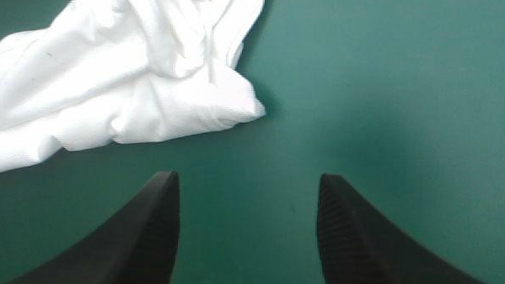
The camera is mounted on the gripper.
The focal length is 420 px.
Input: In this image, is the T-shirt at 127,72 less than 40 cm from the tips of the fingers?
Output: yep
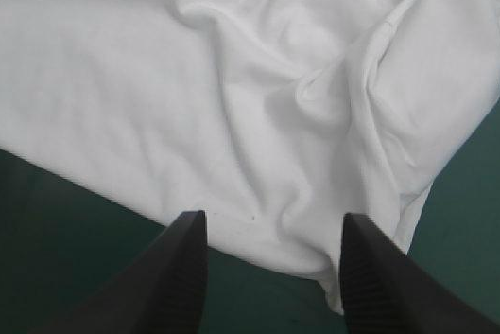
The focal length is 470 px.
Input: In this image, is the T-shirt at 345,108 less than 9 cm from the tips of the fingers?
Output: nope
